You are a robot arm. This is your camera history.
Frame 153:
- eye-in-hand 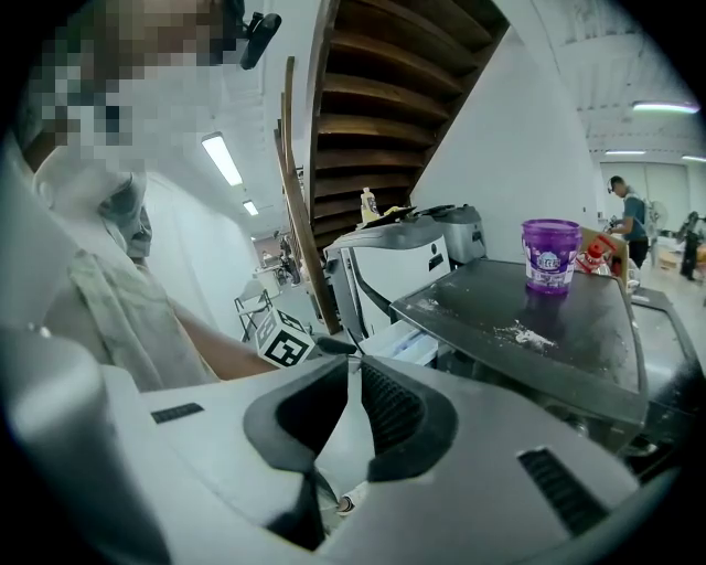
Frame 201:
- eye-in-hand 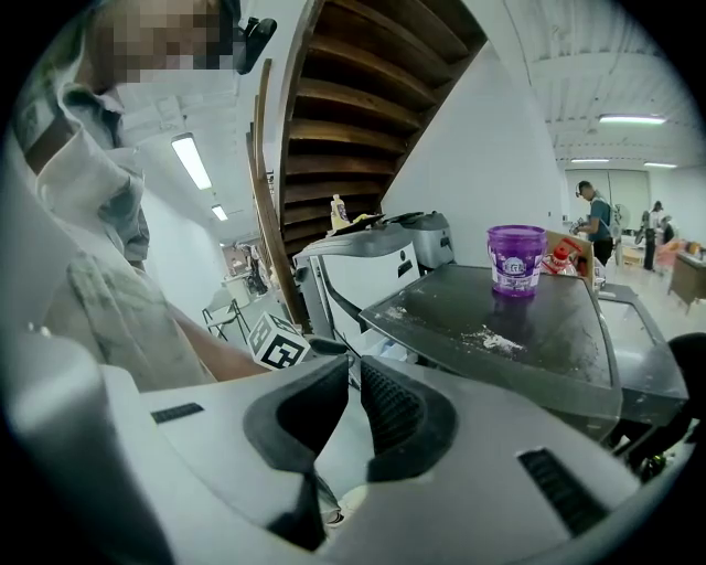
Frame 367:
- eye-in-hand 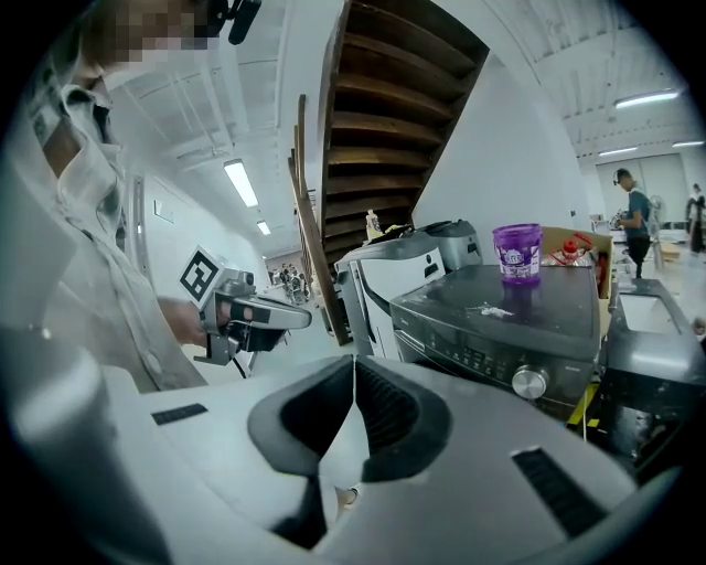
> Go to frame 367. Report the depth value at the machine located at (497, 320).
303 millimetres.
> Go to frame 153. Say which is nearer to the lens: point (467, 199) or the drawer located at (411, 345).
The drawer located at (411, 345).
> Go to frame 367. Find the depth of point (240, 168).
1424 millimetres.
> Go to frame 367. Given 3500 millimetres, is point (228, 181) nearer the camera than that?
Yes.
